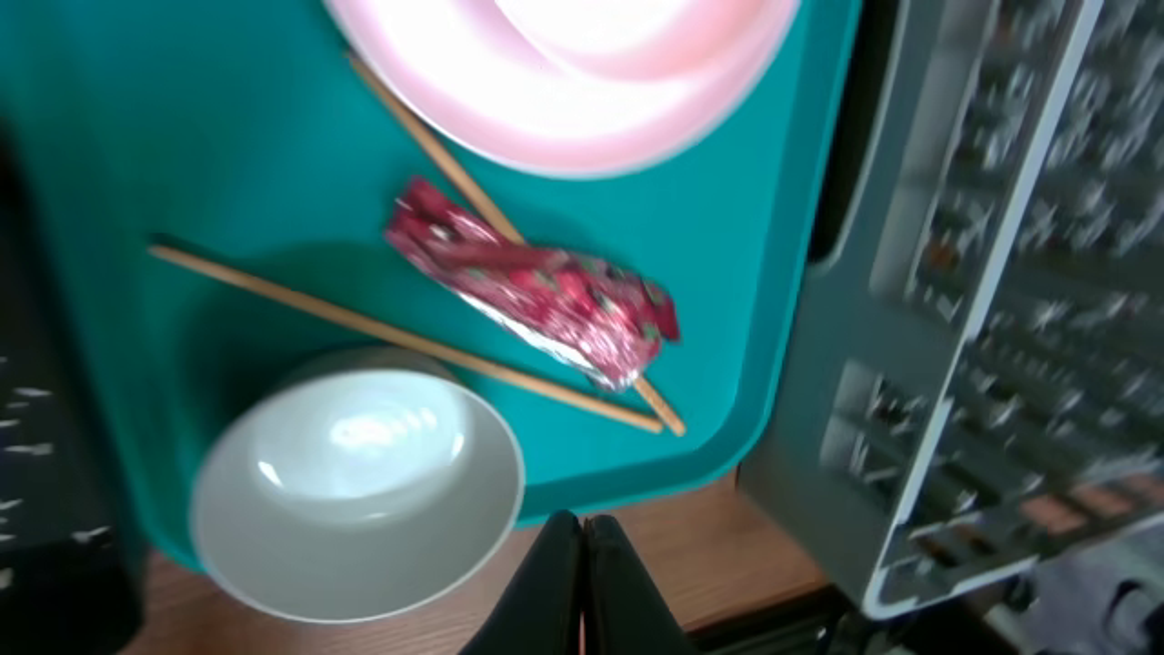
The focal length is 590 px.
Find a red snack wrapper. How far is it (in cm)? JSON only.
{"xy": [592, 315], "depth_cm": 25.3}
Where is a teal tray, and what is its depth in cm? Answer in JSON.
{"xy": [208, 135], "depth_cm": 19.9}
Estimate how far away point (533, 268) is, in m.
0.233
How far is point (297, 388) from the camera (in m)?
0.199
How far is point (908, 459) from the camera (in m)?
0.265
